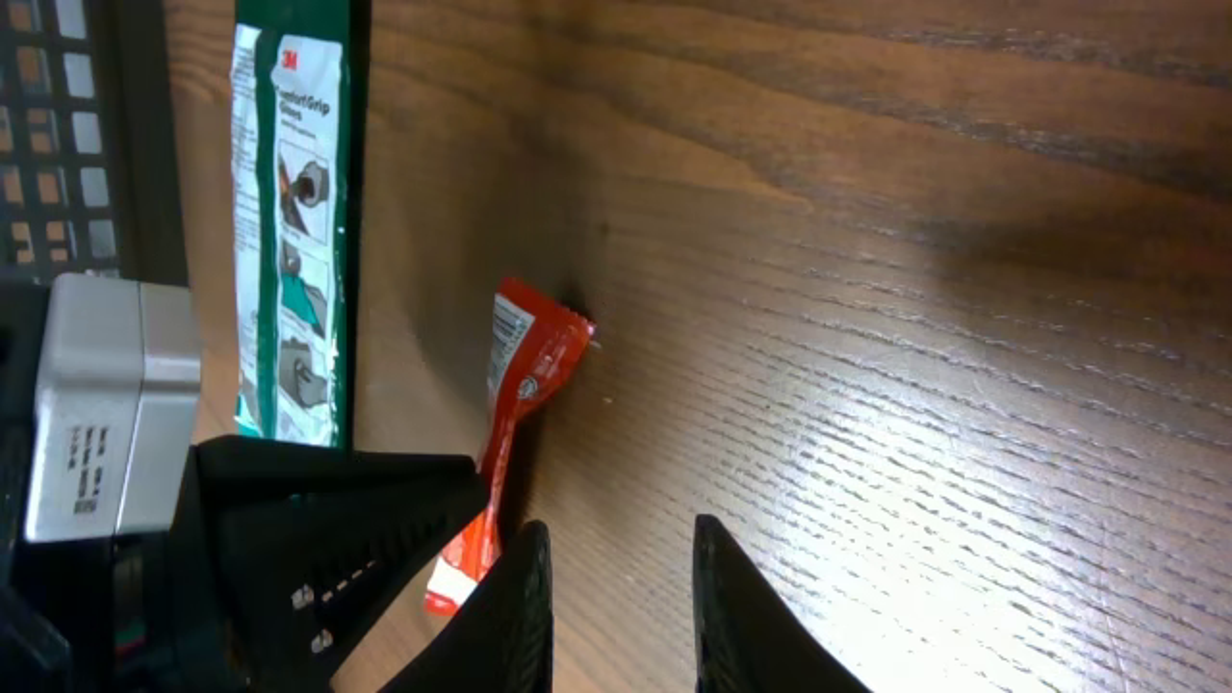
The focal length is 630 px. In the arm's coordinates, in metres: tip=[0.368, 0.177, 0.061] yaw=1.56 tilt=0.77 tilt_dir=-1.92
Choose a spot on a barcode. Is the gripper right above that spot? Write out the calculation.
Barcode: pixel (511, 318)
Where the gripper would land: (818, 448)
Error right in the picture ~ -0.100 m
Error up in the picture ~ 0.022 m
Picture right, in the arm's axes = (cos(yaw), sin(yaw)) = (cos(1.56), sin(1.56)) = (0.011, 1.000)
Picture up, in the arm's axes = (-sin(yaw), cos(yaw)) = (-1.000, 0.011)
Move = error right * picture right + error up * picture up = -0.100 * (0.011, 1.000) + 0.022 * (-1.000, 0.011) = (-0.023, -0.100) m
Goal = tip + move = (0.368, 0.177) + (-0.023, -0.100) = (0.345, 0.077) m
Length of the move = sqrt((-0.023)**2 + (-0.100)**2) = 0.103 m
Lined up (within 0.02 m)? 0.103 >= 0.02, so no
